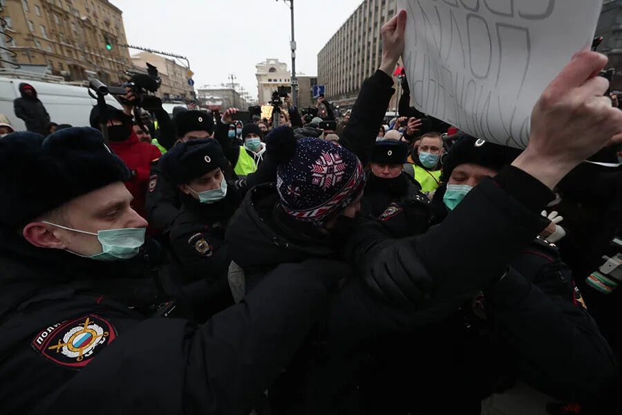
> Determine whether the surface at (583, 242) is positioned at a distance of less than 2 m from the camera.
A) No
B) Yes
B
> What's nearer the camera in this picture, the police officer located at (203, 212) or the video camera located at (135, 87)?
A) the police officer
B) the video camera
A
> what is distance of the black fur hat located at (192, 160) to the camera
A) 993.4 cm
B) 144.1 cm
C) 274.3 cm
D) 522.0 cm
B
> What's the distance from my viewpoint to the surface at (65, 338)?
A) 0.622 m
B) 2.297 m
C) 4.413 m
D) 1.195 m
A
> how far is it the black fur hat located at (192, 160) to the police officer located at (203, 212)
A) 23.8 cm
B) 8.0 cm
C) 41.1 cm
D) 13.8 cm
A
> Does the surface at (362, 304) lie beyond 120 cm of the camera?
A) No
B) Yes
A
